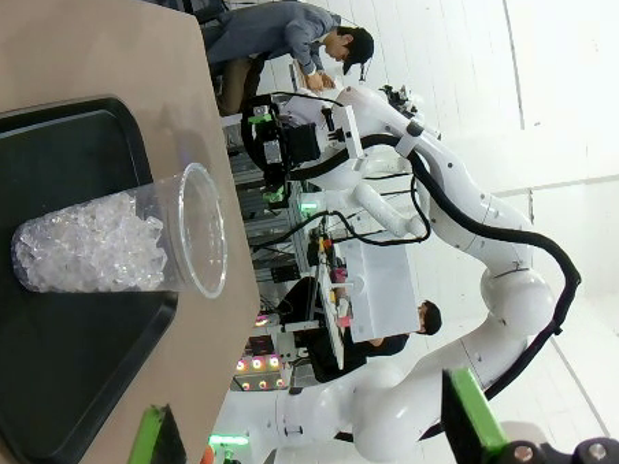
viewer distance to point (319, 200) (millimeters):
2630
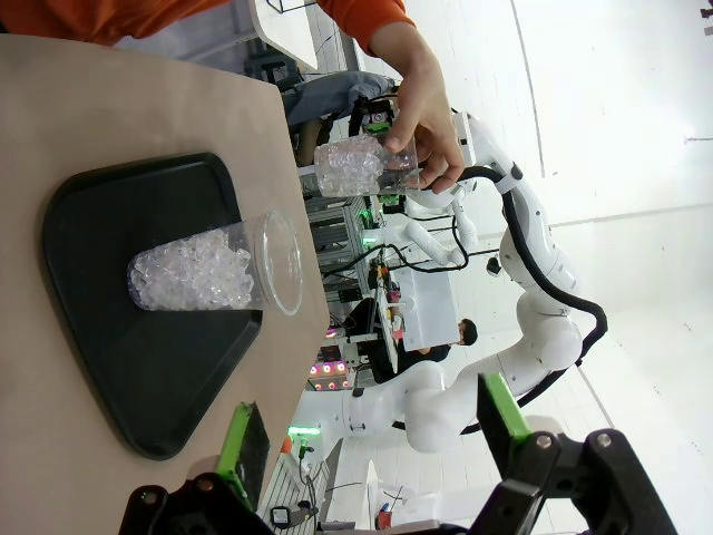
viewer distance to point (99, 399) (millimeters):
272
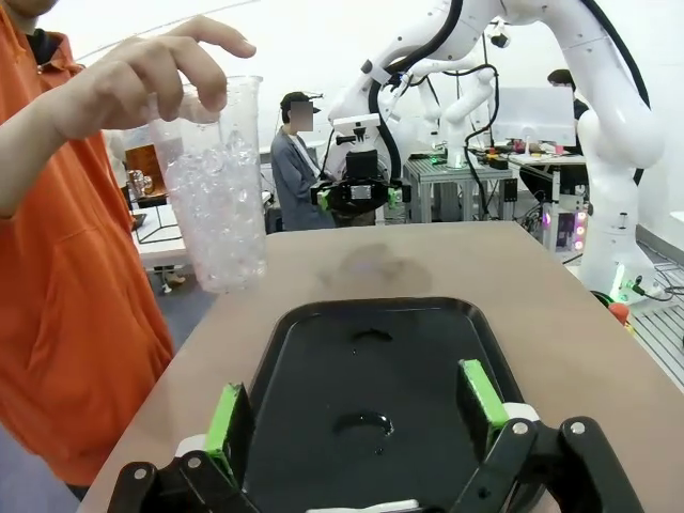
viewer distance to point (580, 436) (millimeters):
94
